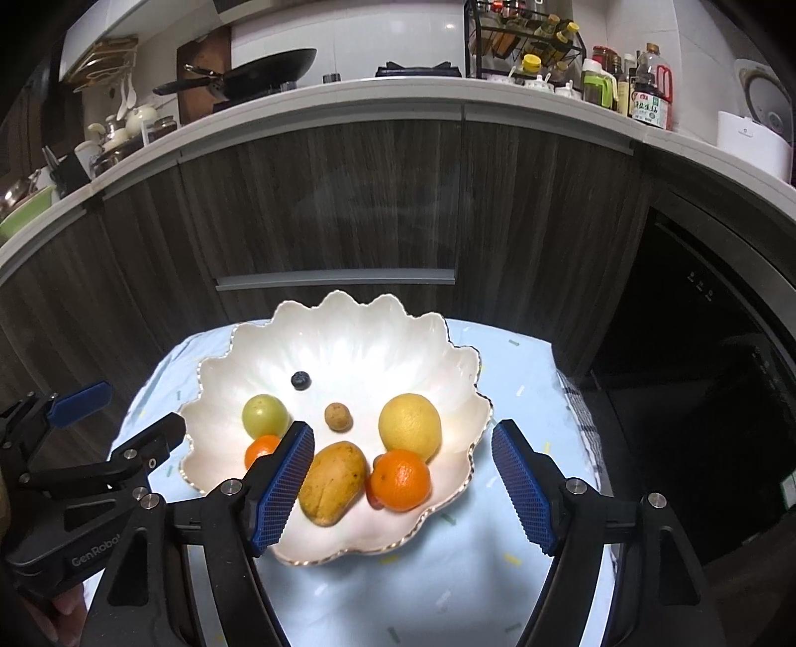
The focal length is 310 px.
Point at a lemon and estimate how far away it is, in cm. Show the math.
Pixel: (409, 426)
Endpoints: (380, 415), (442, 435)
Size in the image = sqrt((442 - 380)**2 + (435 - 415)**2) = 65 px
True size ~ 5.4 cm
Distance from the camera = focal length * true size / size in the image = 310 * 5.4 / 65 = 25.8 cm
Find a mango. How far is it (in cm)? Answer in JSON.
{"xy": [332, 483], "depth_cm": 21.6}
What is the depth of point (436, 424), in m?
0.246
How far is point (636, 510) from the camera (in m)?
0.061
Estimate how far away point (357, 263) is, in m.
0.621
